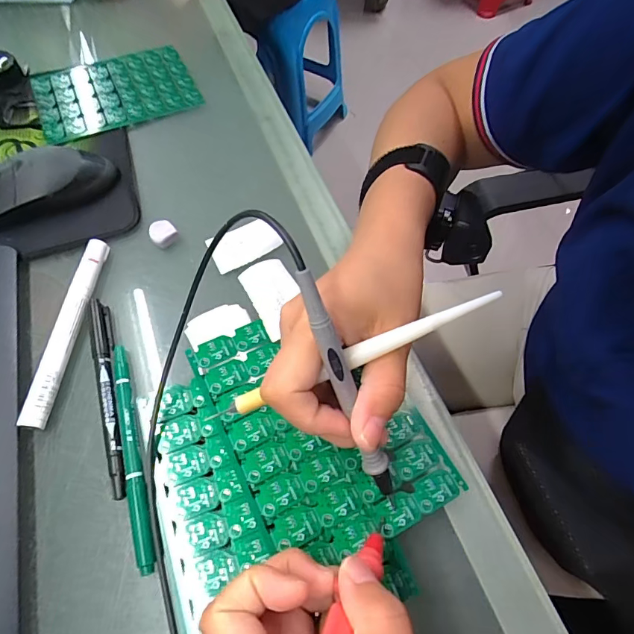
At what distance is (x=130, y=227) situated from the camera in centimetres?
34.6

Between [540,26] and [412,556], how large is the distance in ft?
1.147

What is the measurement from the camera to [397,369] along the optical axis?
0.645 ft

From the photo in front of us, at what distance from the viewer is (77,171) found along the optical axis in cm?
34.6

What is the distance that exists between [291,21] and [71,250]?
112.2 centimetres

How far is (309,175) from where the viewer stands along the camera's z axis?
14.78 inches

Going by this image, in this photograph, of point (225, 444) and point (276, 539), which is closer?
point (276, 539)

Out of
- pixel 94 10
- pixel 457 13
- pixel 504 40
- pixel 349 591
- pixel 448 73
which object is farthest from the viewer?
pixel 457 13

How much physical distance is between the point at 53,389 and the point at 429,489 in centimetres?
24.2

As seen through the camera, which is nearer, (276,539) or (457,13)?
(276,539)

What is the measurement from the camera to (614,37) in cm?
23.6

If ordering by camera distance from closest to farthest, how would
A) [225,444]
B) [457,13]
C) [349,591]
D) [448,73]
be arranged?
[349,591] → [225,444] → [448,73] → [457,13]

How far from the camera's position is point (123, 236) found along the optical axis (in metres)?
0.344

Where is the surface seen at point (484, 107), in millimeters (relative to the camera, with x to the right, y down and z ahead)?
(125, -157, 315)

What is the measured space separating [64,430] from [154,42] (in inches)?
18.67

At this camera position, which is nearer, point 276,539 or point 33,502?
point 276,539

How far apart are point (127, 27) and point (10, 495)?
0.530 m

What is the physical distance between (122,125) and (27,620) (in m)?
0.396

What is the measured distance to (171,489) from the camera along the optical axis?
23.9cm

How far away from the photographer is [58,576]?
0.232 metres

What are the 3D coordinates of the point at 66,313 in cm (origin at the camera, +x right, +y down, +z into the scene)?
(-17.6, -0.2, 29.6)

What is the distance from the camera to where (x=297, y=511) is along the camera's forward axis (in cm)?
23.0

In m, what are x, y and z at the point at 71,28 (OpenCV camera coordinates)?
(-0.308, -0.362, 0.531)
